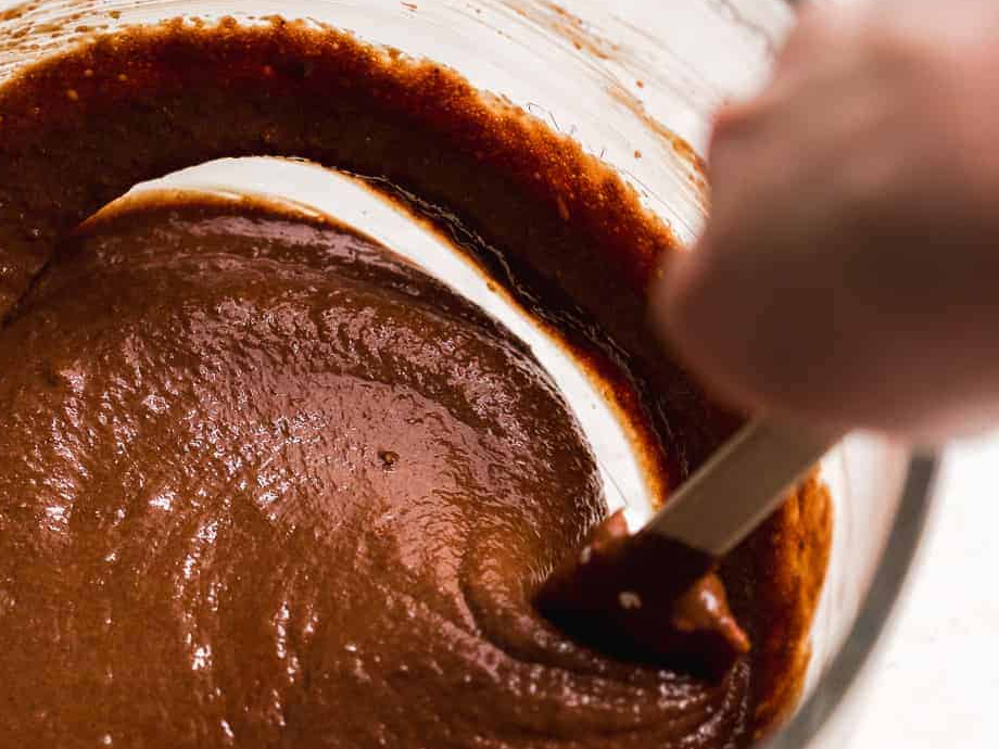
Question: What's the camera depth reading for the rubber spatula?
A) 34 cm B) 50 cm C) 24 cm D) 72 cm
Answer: B)

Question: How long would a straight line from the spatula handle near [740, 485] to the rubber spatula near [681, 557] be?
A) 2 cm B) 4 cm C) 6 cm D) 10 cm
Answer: B)

